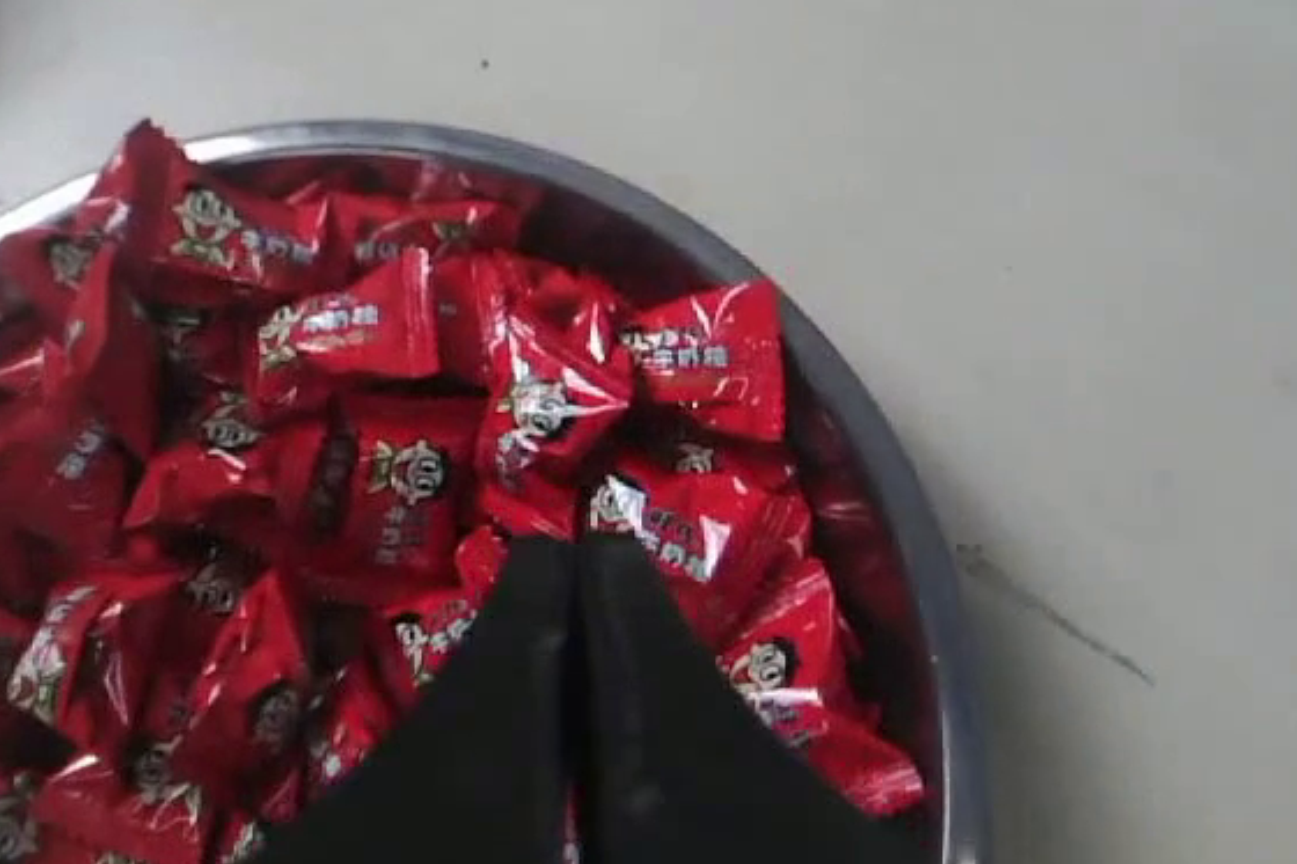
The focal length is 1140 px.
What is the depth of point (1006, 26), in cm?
28.4
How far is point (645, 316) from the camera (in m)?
0.223
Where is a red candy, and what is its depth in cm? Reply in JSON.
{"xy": [707, 348], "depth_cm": 21.2}
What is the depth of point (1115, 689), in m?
0.220
